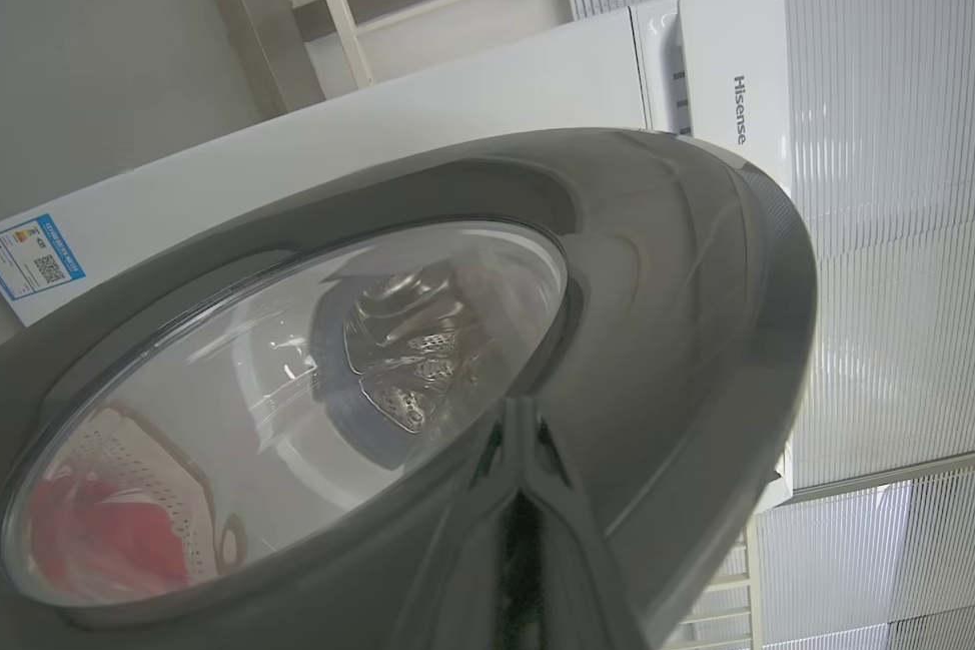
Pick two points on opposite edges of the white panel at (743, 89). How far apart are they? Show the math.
Actual size ≈ 8.3 cm
Edges: (688, 93), (789, 87)
Size in pixels = √((789 - 688)² + (93 - 87)²) = 101 px
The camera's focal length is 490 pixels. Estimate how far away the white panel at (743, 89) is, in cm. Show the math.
Depth = focal length · actual size / size in pixels = 490 · 8.3 / 101 = 40.3 cm
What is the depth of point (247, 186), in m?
0.419
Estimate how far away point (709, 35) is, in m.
0.362
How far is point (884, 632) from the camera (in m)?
2.006
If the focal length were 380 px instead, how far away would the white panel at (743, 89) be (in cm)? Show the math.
Depth = focal length · actual size / size in pixels = 380 · 8.3 / 101 = 31.2 cm
